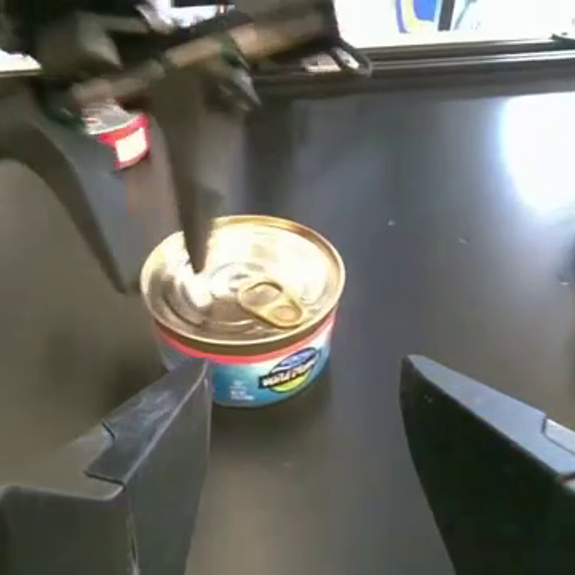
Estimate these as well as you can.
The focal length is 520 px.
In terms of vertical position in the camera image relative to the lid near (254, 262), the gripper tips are further down.
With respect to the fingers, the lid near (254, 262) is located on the left.
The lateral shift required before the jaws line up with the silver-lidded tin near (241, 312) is 2.0 centimeters left.
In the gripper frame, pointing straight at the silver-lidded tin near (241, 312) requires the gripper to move down.
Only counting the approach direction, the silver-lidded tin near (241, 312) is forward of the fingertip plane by 8.7 centimeters.
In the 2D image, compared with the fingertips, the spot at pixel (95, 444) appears lower.
